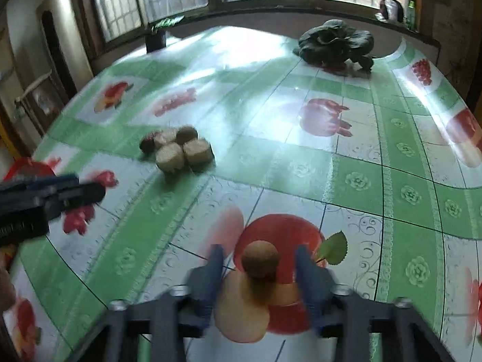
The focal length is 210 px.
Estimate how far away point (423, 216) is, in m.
0.134
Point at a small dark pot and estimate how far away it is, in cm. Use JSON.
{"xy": [156, 41], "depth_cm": 39.3}
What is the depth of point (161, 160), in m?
0.173
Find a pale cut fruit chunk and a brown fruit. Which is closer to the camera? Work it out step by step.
Pale cut fruit chunk: pixel (169, 158), depth ≈ 17.2 cm
Brown fruit: pixel (260, 257), depth ≈ 11.2 cm
Depths: 11.2 < 17.2
Answer: brown fruit
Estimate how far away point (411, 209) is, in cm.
14.0
